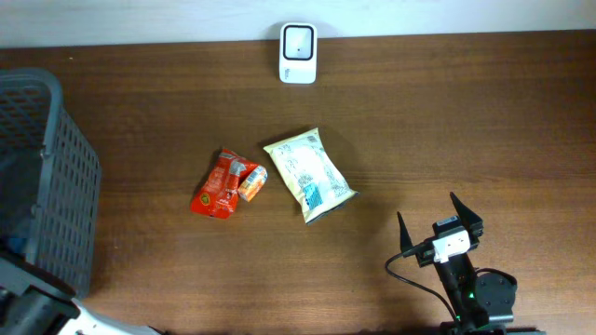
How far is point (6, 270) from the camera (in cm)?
46.4
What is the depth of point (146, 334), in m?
0.657
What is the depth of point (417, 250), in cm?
70.4
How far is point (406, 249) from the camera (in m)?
0.710
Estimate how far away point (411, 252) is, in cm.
71.7
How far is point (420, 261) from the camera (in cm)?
70.2
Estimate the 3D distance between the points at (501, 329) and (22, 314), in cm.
65.2
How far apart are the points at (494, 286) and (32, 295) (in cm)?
58.9
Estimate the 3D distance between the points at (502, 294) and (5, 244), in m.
0.788
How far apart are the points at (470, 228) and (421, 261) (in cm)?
10.4
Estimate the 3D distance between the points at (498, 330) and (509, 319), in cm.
9.8
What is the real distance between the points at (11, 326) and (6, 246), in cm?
30.6
